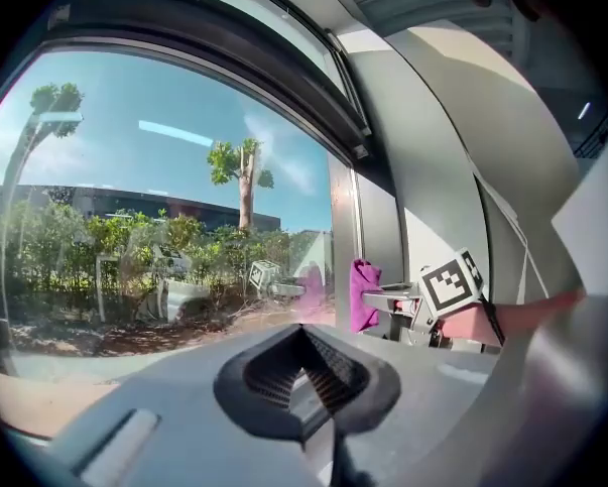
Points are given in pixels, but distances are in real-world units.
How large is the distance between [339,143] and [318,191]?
0.587ft

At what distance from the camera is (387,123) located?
0.456 metres

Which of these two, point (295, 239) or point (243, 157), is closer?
point (243, 157)

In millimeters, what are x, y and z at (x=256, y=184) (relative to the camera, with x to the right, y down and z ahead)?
(-96, -122, 293)

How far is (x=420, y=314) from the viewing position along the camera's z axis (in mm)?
174

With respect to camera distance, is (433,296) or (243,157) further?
(243,157)

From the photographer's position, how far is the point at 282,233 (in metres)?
0.345

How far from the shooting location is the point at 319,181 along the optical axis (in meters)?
0.436

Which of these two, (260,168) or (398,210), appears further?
(398,210)

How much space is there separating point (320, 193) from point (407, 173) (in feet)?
0.991

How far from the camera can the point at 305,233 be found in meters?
0.397

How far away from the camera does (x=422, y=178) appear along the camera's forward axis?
39.3 cm

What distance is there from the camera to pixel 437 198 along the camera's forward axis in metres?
0.369

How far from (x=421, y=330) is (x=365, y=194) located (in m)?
0.434

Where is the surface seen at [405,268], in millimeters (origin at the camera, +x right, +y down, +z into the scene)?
(315, 76, 418)

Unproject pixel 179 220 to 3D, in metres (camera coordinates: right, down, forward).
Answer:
(-0.189, -0.037, 0.194)

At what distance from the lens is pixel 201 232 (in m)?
0.220

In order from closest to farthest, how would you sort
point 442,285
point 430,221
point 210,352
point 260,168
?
point 210,352
point 442,285
point 260,168
point 430,221

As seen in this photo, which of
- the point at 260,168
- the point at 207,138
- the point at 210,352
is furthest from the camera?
the point at 260,168

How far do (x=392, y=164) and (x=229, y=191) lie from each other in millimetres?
510

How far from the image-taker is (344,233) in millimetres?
506

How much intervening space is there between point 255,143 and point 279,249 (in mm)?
236

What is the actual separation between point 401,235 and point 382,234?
60 millimetres
